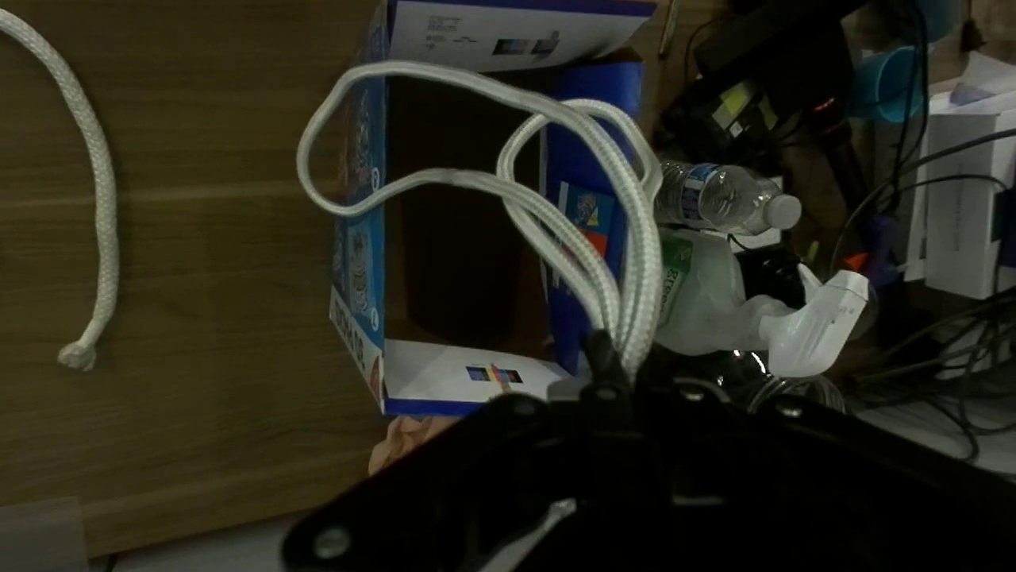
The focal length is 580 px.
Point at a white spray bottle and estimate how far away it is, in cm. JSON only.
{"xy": [710, 320], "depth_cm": 53.1}
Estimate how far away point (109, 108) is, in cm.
45.4
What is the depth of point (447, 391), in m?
0.378
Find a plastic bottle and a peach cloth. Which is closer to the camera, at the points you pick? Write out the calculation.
Plastic bottle: pixel (717, 197), depth ≈ 52.3 cm
Peach cloth: pixel (410, 431), depth ≈ 59.4 cm
Depths: 52.3 < 59.4
Closer to the camera: plastic bottle
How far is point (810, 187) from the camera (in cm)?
72.2
